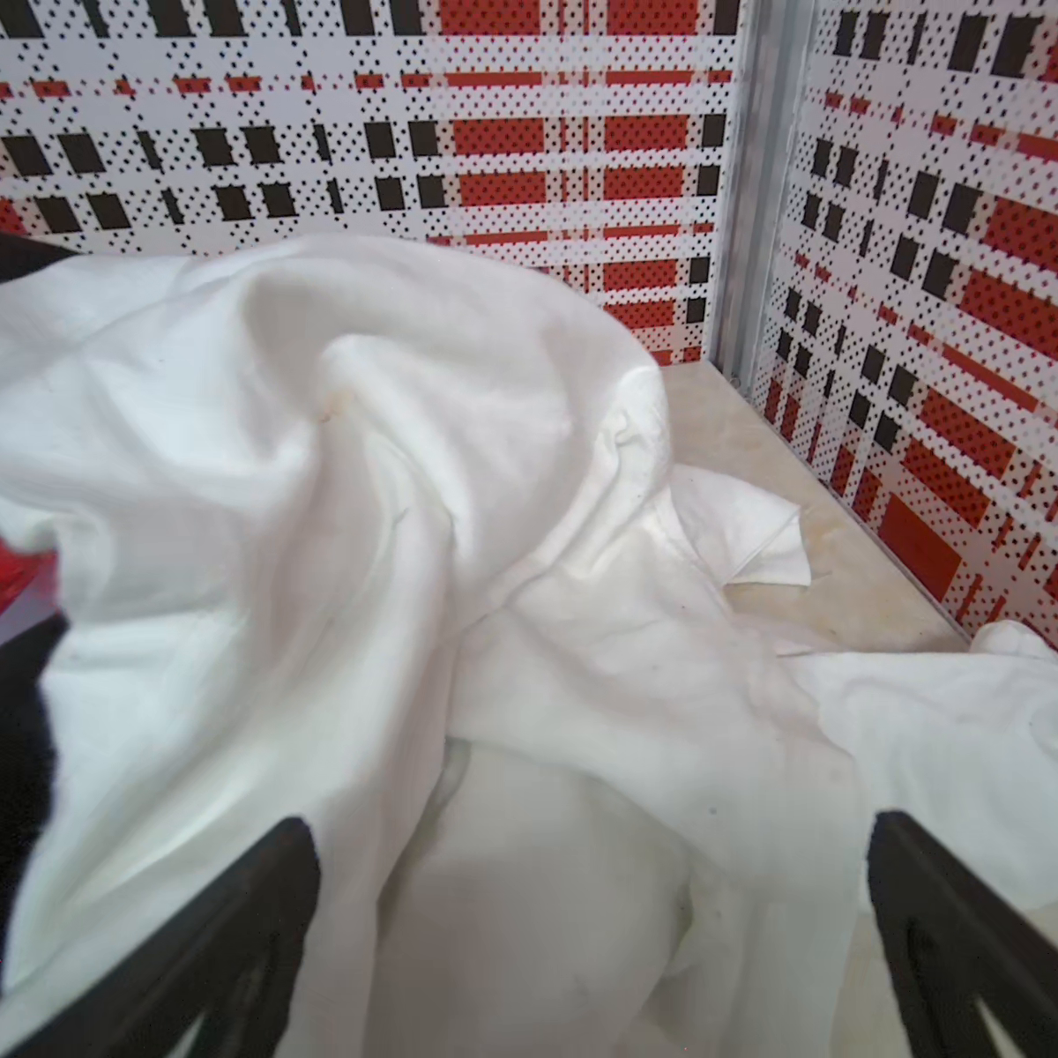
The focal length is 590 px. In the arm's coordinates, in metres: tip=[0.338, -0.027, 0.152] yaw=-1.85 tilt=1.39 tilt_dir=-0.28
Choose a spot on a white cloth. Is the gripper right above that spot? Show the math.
White cloth: pixel (309, 487)
Going straight down, the gripper lands at: (592, 1014)
Gap right in the image ≈ -0.055 m
Gap up in the image ≈ 0.051 m
Image right, in the arm's axes = (cos(yaw), sin(yaw)) = (cos(-1.85), sin(-1.85)) = (-0.276, -0.961)
Image up, in the arm's axes = (-sin(yaw), cos(yaw)) = (0.961, -0.276)
Move = gap right · image right + gap up · image up = -0.055 · (-0.276, -0.961) + 0.051 · (0.961, -0.276) = (0.064, 0.039) m
Target = tip + move = (0.338, -0.027) + (0.064, 0.039) = (0.402, 0.012) m
Distance to move = √(0.064² + 0.039²) = 0.075 m
Lined up (within 0.02 m)? 0.075 ≥ 0.02, so no
